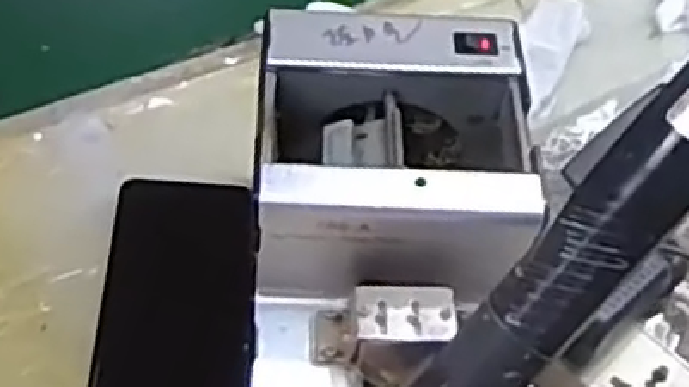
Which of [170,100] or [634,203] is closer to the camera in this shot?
[634,203]

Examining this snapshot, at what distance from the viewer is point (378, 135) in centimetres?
50.0

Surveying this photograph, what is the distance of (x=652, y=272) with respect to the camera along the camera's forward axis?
1.761 feet

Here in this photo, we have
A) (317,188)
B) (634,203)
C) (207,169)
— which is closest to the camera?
(634,203)

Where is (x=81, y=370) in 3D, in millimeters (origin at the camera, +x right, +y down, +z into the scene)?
(-132, 89, 532)

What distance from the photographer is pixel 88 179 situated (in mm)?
603

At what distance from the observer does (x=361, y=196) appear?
45.1cm

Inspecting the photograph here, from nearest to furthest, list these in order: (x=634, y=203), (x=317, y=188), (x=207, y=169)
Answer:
(x=634, y=203)
(x=317, y=188)
(x=207, y=169)

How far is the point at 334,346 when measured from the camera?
1.551 ft

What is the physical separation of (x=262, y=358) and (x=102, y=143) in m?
0.215

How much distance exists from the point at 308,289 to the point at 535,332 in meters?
0.114

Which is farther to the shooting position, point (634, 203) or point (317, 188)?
point (317, 188)

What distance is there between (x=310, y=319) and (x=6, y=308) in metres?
0.176

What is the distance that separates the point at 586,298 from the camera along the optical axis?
16.30 inches

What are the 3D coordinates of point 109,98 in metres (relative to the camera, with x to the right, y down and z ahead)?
(-0.147, -0.059, 0.646)

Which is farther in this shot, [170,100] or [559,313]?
[170,100]

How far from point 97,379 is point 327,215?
0.534 feet

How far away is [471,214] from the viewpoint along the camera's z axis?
449mm

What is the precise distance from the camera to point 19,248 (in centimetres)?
57.0

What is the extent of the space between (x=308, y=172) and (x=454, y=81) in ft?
0.323

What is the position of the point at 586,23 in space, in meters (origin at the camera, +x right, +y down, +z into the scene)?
(0.163, -0.115, 0.713)

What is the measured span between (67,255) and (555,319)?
27.6 centimetres

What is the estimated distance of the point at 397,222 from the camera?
0.451 metres
